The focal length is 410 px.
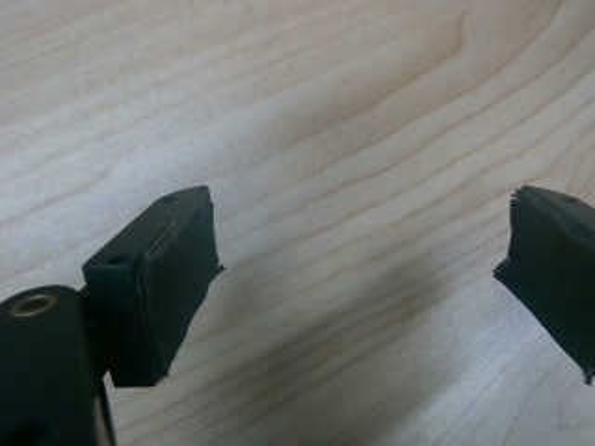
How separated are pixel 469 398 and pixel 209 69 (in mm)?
130

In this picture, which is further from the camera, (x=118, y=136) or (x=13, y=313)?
(x=118, y=136)

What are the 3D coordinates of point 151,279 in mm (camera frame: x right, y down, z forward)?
(-26, 10, 74)

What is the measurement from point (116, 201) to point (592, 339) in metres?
0.12

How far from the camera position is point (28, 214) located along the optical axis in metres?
0.12

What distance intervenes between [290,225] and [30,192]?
0.08 metres

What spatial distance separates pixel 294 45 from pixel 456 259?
0.09m

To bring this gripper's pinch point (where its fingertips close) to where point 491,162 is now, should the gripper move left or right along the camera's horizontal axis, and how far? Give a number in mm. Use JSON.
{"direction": "right", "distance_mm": 50}

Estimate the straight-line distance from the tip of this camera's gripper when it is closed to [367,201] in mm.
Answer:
20

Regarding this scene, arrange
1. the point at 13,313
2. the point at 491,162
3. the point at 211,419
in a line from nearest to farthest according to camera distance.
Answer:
the point at 13,313 → the point at 211,419 → the point at 491,162

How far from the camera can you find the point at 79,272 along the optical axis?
119 mm

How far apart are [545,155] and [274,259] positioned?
98mm

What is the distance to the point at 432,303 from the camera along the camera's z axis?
0.384 feet

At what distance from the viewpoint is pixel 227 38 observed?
139mm

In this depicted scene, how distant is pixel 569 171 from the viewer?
0.13 m

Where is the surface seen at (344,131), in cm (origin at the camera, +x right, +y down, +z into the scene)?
(1.6, -3.0, 13.1)

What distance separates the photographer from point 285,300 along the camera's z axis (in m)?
0.12

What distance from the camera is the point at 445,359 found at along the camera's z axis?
0.11 metres

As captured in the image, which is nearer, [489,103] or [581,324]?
[581,324]

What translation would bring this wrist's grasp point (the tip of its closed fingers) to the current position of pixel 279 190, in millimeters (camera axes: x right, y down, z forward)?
(-20, -5, 19)

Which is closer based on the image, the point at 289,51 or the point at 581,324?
the point at 581,324

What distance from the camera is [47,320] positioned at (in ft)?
0.22

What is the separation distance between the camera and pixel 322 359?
0.11m

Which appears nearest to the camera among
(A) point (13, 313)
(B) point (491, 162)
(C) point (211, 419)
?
(A) point (13, 313)

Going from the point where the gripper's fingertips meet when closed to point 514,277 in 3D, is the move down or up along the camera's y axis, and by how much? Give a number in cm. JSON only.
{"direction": "down", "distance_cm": 1.9}

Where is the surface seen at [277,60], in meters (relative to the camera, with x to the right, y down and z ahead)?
(-0.006, -0.055, 0.137)
